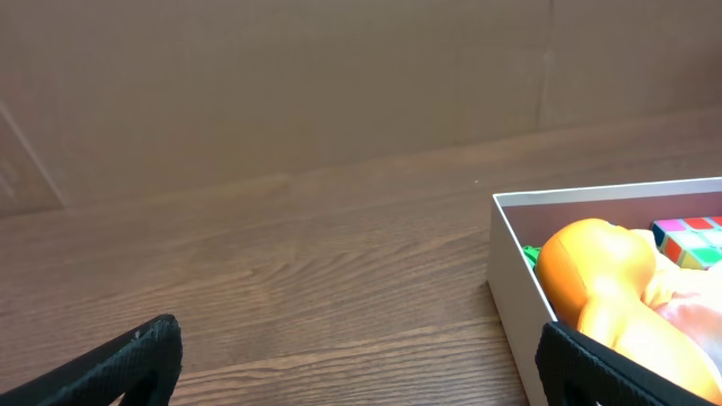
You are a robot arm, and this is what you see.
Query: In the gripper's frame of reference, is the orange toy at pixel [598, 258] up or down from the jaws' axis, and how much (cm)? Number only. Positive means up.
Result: -5.8
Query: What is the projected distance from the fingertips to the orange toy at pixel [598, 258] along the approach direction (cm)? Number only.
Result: 11.7
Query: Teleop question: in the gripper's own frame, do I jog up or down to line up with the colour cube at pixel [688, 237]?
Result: down
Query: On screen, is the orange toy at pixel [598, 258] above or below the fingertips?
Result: above
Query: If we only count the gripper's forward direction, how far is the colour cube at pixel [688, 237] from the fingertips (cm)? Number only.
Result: 16.6
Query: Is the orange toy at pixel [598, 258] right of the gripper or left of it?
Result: right
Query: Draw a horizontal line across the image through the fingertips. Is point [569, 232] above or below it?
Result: above
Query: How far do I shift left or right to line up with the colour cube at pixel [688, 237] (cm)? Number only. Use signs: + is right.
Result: 24.9
